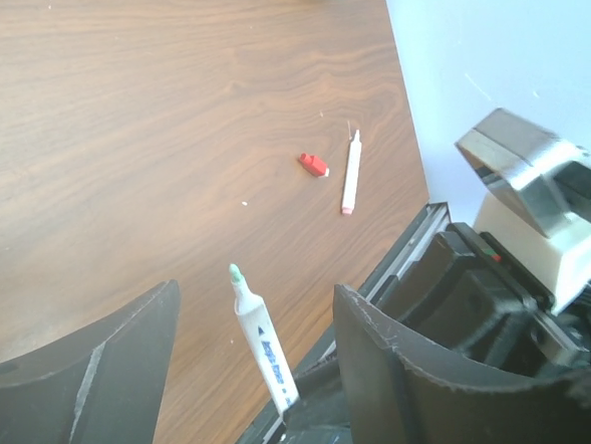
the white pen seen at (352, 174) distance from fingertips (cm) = 33.9
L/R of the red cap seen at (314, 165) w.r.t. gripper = right
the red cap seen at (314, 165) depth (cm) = 39.2
